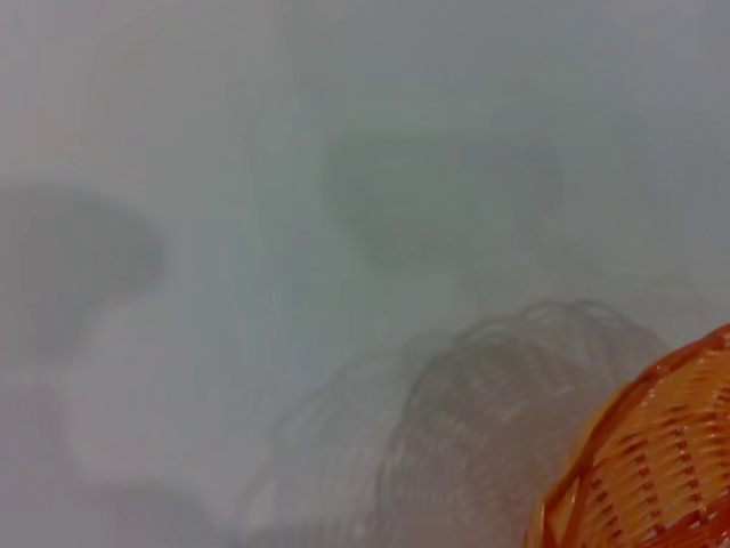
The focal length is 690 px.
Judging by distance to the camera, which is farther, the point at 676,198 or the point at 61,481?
the point at 676,198

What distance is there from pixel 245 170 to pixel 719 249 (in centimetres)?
24.5

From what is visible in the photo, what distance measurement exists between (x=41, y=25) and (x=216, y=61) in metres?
0.054

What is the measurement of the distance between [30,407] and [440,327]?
13.6 cm

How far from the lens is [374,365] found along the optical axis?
0.774 ft

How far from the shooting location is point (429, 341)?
0.817ft

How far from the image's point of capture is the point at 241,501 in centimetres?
20.3

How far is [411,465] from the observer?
23.3 centimetres

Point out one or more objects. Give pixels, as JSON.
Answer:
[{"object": "basket", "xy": [655, 456]}]

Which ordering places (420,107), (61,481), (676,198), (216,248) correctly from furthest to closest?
1. (676,198)
2. (420,107)
3. (216,248)
4. (61,481)

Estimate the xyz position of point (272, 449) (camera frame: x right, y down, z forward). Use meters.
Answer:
(-0.026, 0.052, 0.211)

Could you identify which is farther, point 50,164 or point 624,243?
point 624,243

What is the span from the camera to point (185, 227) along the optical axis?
0.711 ft

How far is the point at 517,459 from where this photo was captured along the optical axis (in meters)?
0.255

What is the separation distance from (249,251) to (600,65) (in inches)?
8.39

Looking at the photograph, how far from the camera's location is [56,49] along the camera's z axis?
8.35 inches

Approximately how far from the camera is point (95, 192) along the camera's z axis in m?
0.206

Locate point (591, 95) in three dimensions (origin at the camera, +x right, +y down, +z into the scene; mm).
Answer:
(110, -86, 330)
